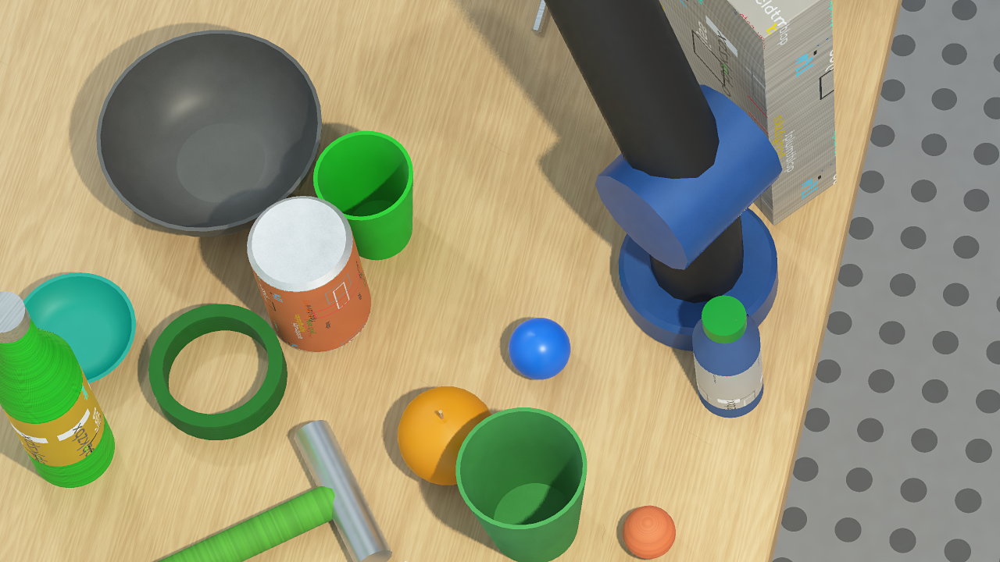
In camera coordinates, the bowl near 209,132 has a depth of 2.67 metres.
From the viewpoint of this photo, the cup near 369,190 is 2.62 metres away.
The estimated depth of the bottle near 50,401 from the camera is 2.44 metres.
The distance from the camera to the point at 330,183 comes out to 2.58 metres.
The estimated depth of the point at 83,416 from the camera is 2.49 metres.
The distance from the camera to the point at 497,460 is 2.49 metres.
